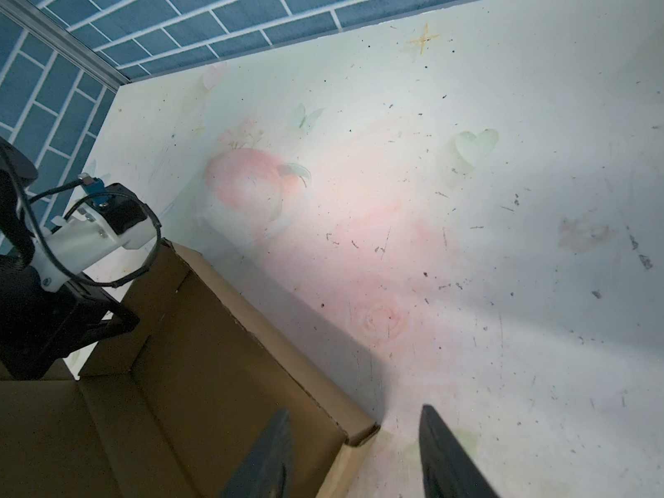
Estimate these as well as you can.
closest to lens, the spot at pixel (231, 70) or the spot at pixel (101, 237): spot at pixel (101, 237)
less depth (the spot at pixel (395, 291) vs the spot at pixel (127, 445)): spot at pixel (395, 291)
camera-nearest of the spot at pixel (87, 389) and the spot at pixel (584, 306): spot at pixel (584, 306)
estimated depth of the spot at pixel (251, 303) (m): 0.296
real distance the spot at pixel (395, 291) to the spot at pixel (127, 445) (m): 0.282
